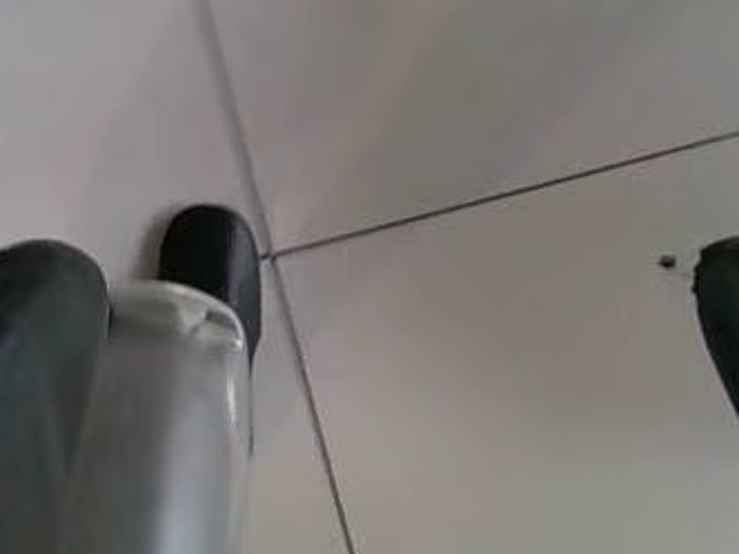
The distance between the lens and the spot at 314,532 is sixty-six centimetres.
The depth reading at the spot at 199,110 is sixty-two centimetres.
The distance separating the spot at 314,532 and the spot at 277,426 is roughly eight centimetres.
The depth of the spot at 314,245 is sixty-three centimetres.
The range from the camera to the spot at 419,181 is sixty-three centimetres.
